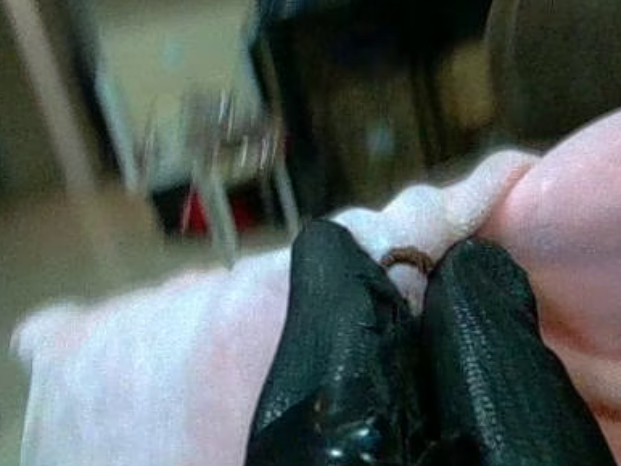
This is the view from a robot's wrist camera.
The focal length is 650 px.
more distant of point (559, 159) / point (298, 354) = point (559, 159)
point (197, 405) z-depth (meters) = 0.116
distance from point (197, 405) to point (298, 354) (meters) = 0.053
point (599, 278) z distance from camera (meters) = 0.096
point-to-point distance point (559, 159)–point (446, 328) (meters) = 0.042
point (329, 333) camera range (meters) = 0.069
